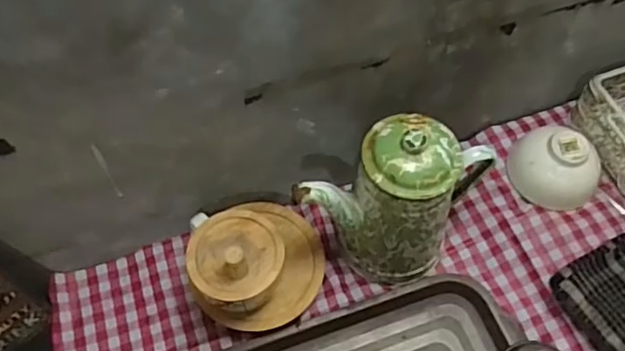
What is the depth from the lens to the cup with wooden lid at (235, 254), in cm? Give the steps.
Opposite edges: (235, 208), (235, 312)
Actual size parallel to the image plane ≈ 11.0 cm
Size in the image = 312 - 208 = 104 px
Focal length ≈ 580 px
Depth = focal length * actual size / size in the image = 580 * 11.0 / 104 = 61.3 cm
